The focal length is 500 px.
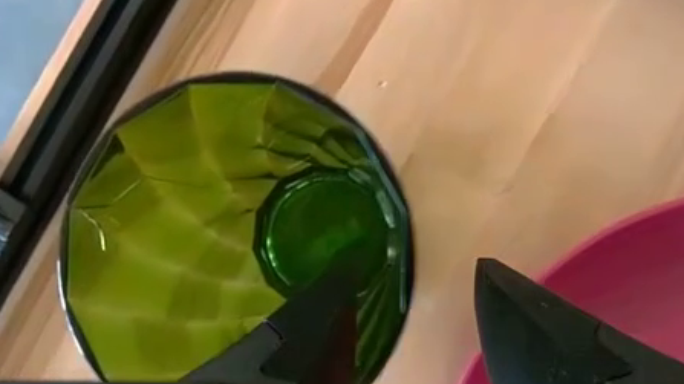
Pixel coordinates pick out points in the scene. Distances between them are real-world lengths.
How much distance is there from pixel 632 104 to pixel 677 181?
0.04 metres

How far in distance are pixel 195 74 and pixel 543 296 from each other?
214 millimetres

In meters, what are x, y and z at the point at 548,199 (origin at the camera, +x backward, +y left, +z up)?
(-0.213, -0.092, -0.003)

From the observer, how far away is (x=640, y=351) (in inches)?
2.49

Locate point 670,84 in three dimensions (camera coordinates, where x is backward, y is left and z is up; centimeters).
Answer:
(-20.5, -14.4, 4.7)

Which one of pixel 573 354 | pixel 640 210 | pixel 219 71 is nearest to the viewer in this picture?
pixel 573 354

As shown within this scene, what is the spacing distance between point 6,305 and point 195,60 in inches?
6.16

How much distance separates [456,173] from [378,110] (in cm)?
4.6

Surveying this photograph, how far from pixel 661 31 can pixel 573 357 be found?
0.668 feet

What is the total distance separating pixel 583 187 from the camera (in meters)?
0.21

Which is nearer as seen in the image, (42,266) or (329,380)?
(329,380)

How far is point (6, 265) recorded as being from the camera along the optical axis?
25.3cm

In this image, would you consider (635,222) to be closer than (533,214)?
Yes

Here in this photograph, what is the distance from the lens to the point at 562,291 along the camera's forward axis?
0.18 metres

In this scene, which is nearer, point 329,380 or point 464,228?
point 329,380

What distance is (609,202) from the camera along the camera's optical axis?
0.681ft

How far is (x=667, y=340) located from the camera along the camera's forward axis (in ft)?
0.64

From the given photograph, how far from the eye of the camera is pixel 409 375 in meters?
0.22

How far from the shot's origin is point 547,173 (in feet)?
0.70

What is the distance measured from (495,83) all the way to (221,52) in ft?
0.43

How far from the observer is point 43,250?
0.26 m

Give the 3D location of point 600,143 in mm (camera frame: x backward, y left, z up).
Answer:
(-210, -114, 22)

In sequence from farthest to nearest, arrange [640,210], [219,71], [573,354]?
1. [219,71]
2. [640,210]
3. [573,354]
